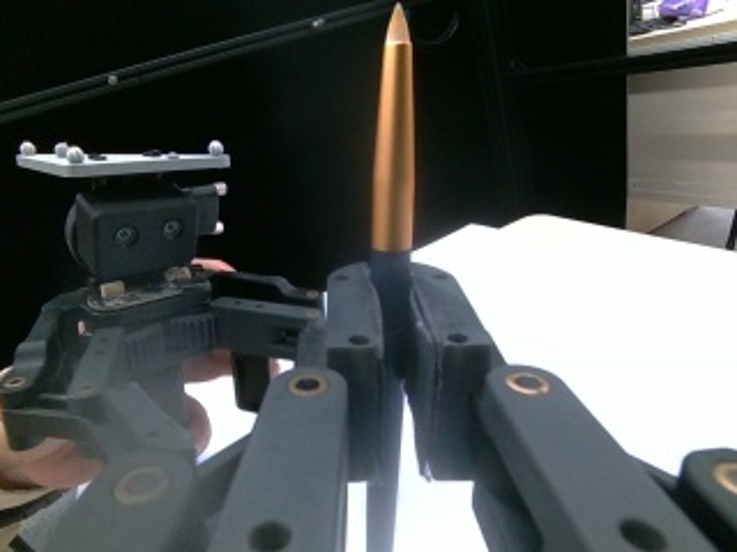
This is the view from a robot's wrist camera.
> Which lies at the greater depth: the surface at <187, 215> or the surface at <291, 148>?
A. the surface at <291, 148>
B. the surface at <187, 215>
A
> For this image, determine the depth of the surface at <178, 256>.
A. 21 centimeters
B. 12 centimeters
A
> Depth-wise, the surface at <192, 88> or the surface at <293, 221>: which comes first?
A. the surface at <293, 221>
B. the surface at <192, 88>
B
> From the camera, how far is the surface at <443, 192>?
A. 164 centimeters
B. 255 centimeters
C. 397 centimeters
A
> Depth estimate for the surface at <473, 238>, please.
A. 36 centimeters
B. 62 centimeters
B
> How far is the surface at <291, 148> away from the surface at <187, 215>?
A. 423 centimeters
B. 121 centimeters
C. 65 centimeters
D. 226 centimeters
B
